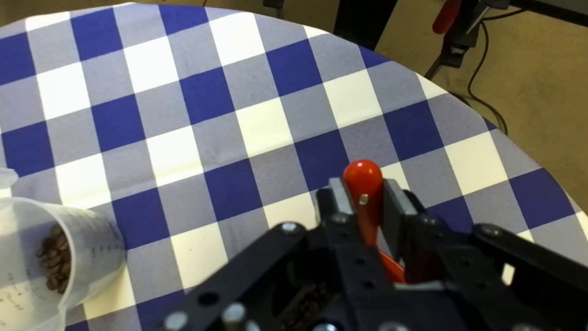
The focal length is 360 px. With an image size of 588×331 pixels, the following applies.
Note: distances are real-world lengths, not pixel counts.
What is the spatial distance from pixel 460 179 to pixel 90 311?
1.073 feet

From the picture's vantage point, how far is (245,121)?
12.33 inches

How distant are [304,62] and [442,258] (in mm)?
251

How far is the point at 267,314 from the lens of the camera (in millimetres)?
103

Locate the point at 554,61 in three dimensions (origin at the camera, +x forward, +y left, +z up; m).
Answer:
(1.098, -0.810, 0.322)

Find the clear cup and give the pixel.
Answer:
[102,251]

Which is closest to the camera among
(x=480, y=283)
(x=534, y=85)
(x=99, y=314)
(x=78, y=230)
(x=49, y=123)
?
(x=480, y=283)

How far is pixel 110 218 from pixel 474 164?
0.314 m

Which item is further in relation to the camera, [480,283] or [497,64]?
[497,64]

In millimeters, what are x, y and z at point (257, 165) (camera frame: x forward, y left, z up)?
(308, 31, 0)

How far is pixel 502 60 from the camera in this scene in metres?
1.101

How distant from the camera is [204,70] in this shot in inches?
12.61

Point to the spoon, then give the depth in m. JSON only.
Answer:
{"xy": [363, 176], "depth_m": 0.166}

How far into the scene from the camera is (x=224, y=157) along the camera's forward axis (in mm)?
309

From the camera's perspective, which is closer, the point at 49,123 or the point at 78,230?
the point at 78,230

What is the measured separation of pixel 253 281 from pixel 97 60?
31.1cm

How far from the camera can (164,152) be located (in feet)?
1.021

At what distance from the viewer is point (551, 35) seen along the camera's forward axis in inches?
43.46

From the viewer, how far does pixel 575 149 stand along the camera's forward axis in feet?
3.467
